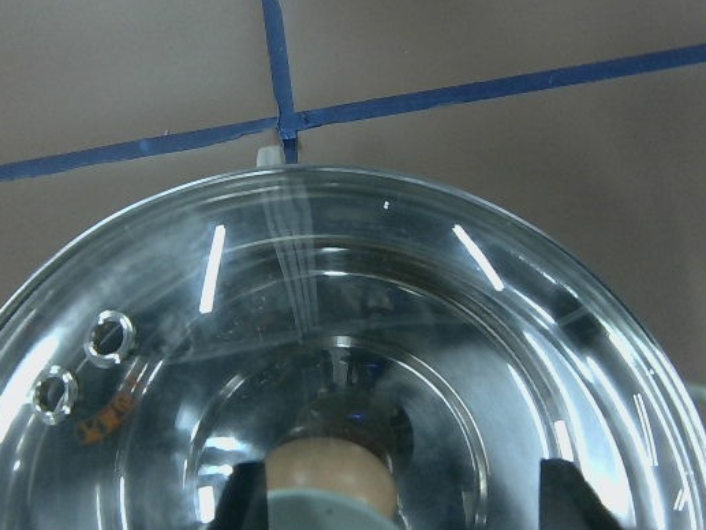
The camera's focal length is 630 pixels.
Operator: Is the robot's tool lined up with the lid near x=463, y=346, allowing 2.2 cm of error? Yes or no?
Robot: No
Operator: Are the gripper fingertips closer than 4.5 cm to the egg near x=320, y=462? Yes or no?
Robot: No
Operator: how much further does the gripper need to advance to be level with the lid near x=463, y=346
Answer in centimetres. Roughly is fine.
Robot: 10 cm
